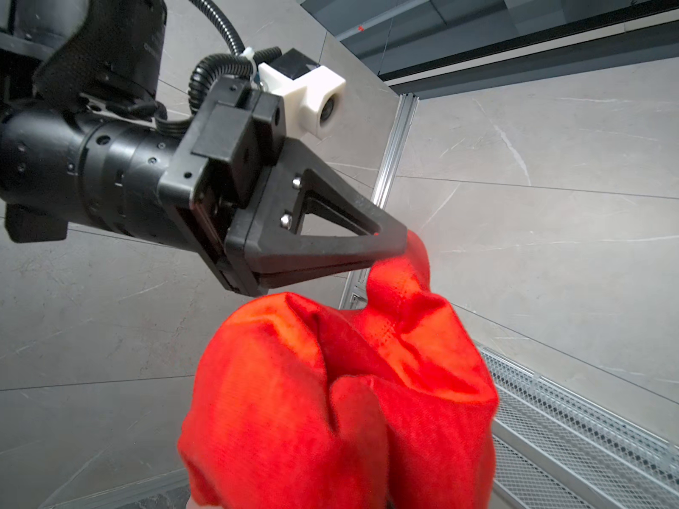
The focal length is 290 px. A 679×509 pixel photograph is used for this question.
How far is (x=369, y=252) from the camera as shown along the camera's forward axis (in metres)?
0.144

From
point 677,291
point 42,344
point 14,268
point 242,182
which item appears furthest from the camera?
point 42,344

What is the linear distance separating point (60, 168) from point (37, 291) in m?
0.461

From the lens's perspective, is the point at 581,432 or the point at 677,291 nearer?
the point at 677,291

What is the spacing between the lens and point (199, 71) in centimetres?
14.9

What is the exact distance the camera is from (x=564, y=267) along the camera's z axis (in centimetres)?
48.6

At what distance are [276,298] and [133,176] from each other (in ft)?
0.301

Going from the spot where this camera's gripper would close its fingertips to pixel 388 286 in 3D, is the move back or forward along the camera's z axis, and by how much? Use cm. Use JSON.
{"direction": "forward", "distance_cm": 4.8}

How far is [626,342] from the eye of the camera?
1.378 feet

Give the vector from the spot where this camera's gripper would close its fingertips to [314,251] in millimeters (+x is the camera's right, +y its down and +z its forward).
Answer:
(-11, -52, 40)

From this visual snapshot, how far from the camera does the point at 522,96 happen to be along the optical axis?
581mm

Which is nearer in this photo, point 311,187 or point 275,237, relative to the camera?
point 275,237

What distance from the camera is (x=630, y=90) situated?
1.509ft

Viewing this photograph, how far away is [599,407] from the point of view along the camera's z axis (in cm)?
42.8

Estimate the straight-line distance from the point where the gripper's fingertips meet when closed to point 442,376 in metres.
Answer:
0.048

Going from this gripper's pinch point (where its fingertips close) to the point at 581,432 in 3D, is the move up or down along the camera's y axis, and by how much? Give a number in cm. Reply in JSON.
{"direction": "down", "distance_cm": 20.2}

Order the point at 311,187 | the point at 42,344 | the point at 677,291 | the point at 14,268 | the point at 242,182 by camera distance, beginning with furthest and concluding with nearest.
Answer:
1. the point at 42,344
2. the point at 14,268
3. the point at 677,291
4. the point at 311,187
5. the point at 242,182

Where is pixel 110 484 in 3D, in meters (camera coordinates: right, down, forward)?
(-0.455, 0.428, 0.564)

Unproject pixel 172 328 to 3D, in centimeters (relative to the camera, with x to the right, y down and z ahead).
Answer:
(-33.4, 14.0, 57.2)

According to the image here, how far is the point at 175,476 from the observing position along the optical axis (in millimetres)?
635

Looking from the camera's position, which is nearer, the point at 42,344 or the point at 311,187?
the point at 311,187

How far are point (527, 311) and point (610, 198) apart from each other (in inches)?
8.42

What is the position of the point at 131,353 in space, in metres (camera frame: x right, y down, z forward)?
(-0.392, 0.176, 0.538)

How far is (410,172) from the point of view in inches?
30.11

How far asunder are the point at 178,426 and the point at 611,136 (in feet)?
3.192

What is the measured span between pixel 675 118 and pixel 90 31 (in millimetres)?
676

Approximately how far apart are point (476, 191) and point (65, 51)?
0.652m
